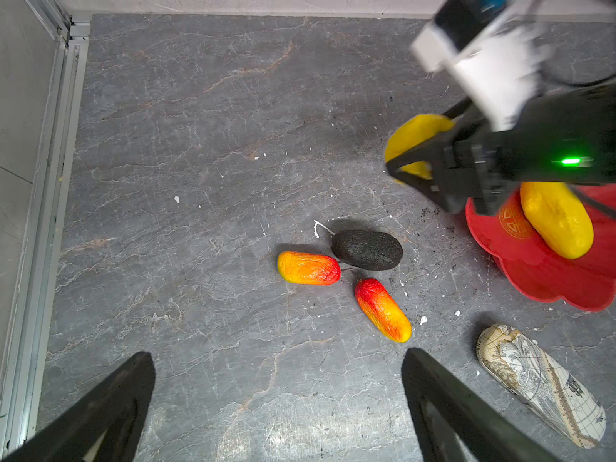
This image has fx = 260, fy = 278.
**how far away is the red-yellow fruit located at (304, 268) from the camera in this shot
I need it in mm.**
Approximately 328 millimetres

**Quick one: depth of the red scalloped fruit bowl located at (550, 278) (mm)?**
Approximately 368 millimetres

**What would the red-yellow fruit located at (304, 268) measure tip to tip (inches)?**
Approximately 3.2 inches

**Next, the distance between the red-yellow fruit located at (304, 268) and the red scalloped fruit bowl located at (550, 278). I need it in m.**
Approximately 0.356 metres

